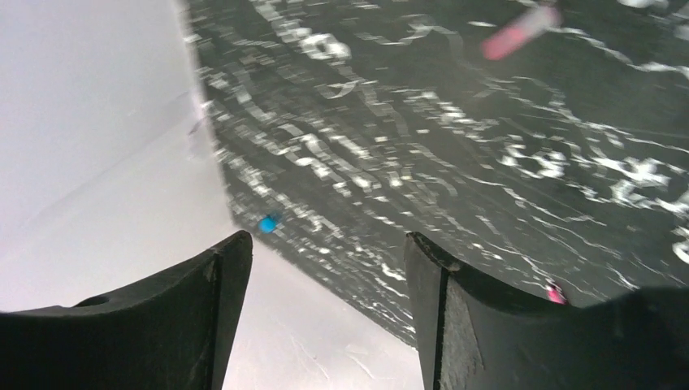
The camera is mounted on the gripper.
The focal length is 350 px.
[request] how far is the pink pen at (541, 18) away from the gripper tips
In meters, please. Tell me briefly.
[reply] The pink pen at (541, 18) sits 0.175 m from the gripper's fingertips.
